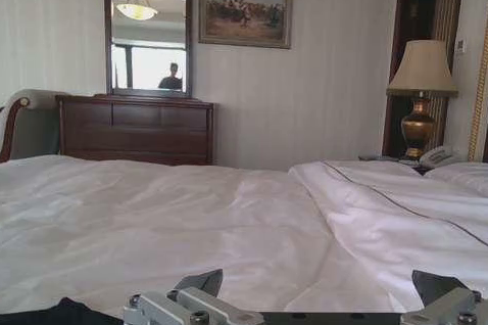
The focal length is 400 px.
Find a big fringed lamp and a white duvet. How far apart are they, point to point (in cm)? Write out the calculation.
Big fringed lamp: at (423, 76), depth ≈ 230.0 cm
White duvet: at (94, 233), depth ≈ 79.2 cm
Difference in the image plane ≈ 133.5 cm
Depth difference = 230.0 - 79.2 = 150.8 cm
Total distance = sqrt(difference in the image plane^2 + depth difference^2) = sqrt(133.5^2 + 150.8^2) = 201.4 cm
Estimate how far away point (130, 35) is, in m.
3.307
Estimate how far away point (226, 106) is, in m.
3.558
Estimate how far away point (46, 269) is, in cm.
62.6
